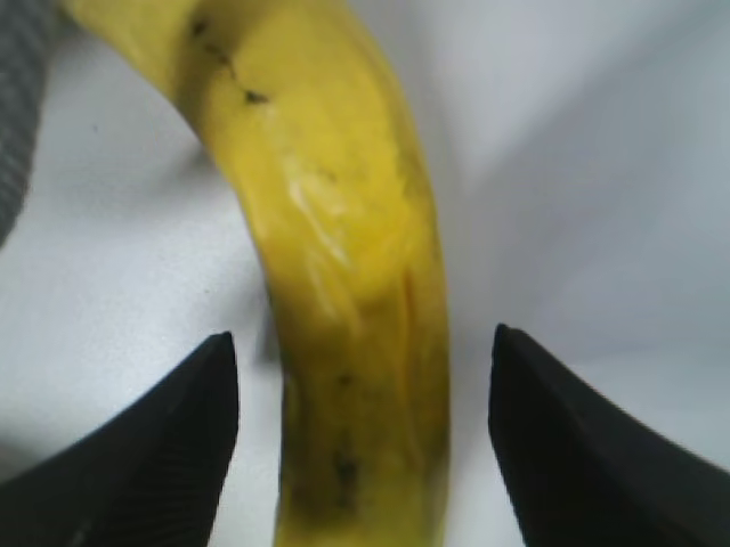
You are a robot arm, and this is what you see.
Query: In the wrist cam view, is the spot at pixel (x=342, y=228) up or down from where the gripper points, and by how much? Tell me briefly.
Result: A correction of 1.6 inches up.
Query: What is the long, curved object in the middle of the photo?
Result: It looks like a banana.
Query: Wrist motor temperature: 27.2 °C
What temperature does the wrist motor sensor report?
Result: 27.2 °C
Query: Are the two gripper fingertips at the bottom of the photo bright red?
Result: No, they're black.
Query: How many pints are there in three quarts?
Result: Six pints.
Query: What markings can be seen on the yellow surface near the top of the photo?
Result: Small dark brown or black spots.
